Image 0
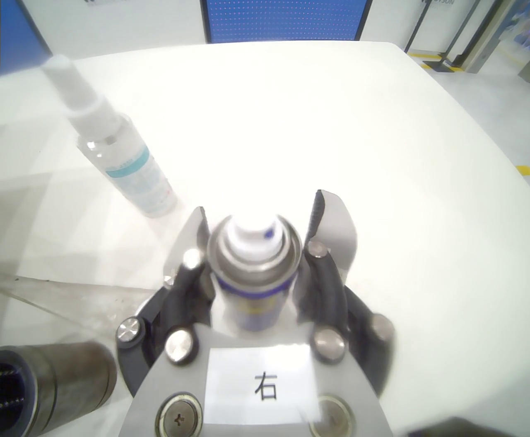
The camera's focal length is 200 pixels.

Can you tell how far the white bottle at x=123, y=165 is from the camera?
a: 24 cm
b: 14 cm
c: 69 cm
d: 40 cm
b
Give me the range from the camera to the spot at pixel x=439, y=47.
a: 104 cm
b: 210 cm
b
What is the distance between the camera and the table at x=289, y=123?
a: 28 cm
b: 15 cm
a
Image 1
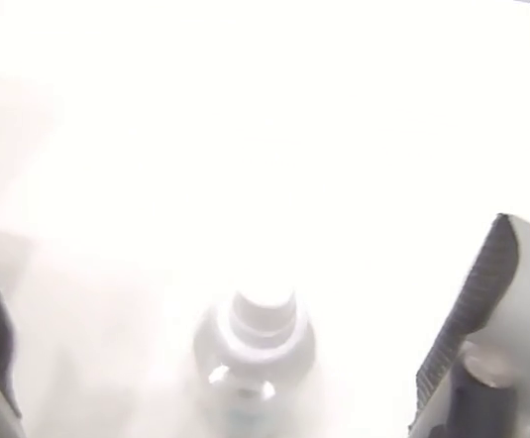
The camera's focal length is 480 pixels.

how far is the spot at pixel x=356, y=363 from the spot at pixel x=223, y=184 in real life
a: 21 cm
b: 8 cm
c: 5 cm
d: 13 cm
d
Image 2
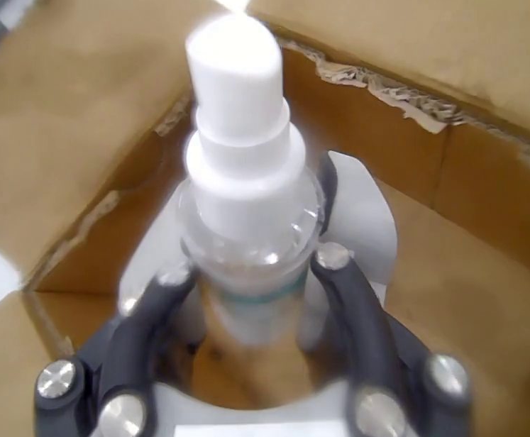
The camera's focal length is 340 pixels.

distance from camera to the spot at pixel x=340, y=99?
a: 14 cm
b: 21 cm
b
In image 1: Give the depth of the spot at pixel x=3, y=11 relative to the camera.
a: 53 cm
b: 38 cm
b
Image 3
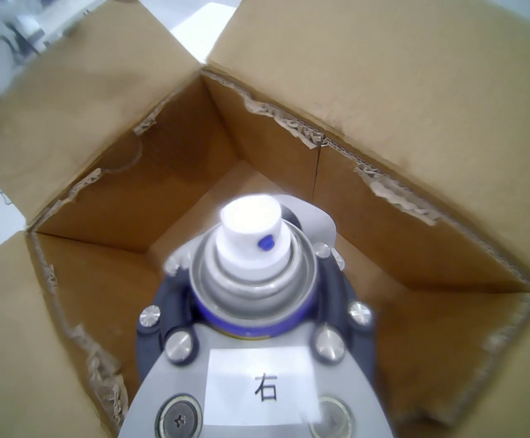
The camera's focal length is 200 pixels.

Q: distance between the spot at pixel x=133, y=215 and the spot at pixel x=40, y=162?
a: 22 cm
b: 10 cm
b
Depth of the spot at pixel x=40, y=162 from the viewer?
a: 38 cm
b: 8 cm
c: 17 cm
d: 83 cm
c
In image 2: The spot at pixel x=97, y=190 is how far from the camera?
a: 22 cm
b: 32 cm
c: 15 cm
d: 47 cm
a
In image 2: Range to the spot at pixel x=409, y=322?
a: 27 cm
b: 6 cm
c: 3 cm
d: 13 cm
a
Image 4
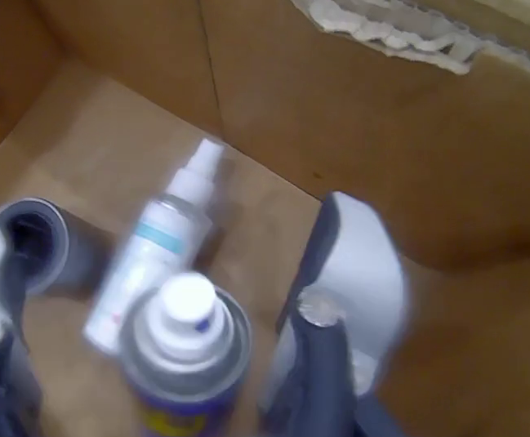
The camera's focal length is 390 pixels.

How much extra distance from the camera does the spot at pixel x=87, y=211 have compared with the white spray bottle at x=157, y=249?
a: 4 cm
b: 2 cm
a
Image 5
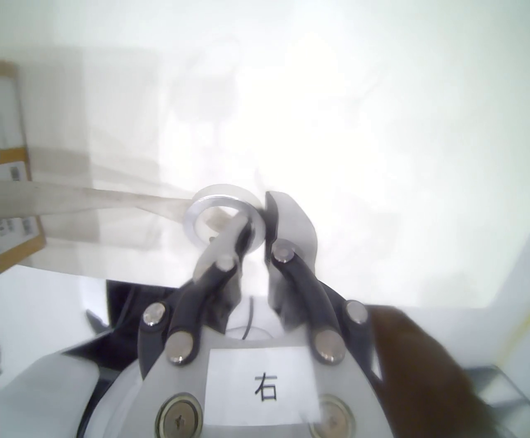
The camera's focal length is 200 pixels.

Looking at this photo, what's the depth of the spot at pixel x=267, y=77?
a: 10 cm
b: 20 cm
b
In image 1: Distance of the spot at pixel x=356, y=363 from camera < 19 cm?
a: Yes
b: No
b
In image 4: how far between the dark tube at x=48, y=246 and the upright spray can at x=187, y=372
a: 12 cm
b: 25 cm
a
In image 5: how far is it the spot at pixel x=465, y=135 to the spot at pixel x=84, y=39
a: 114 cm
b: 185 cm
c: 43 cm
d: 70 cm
c
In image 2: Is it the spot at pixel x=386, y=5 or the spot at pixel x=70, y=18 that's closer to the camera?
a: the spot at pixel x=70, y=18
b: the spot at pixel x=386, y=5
b
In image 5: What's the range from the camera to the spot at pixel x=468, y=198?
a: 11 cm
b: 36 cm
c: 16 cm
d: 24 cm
d
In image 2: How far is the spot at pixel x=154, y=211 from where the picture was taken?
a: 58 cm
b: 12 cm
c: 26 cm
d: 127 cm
c
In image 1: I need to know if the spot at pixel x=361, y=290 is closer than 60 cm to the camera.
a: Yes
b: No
a
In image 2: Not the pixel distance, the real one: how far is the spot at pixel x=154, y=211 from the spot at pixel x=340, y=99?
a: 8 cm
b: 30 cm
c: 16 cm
c
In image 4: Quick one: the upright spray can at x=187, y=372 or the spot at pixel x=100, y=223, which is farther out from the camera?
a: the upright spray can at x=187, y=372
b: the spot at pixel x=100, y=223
b
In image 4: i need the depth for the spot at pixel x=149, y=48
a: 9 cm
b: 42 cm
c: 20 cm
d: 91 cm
c
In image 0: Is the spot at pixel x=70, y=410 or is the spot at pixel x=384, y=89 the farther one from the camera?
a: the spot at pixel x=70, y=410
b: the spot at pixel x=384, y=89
b
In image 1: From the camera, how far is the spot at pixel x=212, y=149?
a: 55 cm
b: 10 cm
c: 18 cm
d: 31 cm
d
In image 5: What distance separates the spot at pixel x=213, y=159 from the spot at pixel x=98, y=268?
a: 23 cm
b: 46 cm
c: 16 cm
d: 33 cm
a
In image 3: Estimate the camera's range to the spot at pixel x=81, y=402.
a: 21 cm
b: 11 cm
b
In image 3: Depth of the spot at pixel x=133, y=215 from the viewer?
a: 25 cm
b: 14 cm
a
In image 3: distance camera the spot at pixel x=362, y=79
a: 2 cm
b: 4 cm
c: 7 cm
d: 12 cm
d
